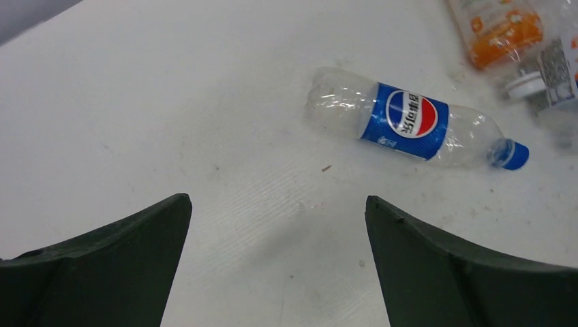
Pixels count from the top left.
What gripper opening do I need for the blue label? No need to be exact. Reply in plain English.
It measures about 7 cm.
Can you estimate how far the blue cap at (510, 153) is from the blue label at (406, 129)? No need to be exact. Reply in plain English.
12 cm
